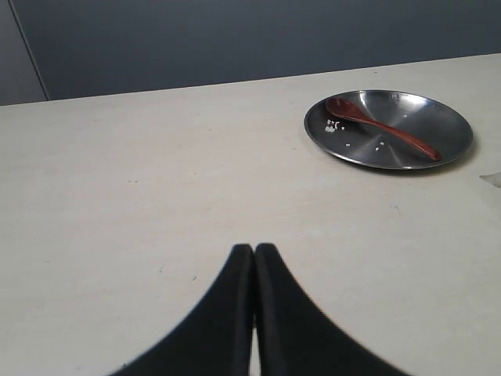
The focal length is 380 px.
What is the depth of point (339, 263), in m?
0.327
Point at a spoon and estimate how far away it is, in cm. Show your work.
Location: (340, 107)
Opposite edges: (327, 101), (437, 151)
Apparent size = √((437 - 327)² + (151 - 101)²) = 121 px
True size ≈ 16.1 cm
Depth = focal length · true size / apparent size = 380 · 16.1 / 121 = 50.6 cm
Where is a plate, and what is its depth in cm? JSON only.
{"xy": [357, 142], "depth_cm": 47.3}
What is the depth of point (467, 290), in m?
0.300
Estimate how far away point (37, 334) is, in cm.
28.7
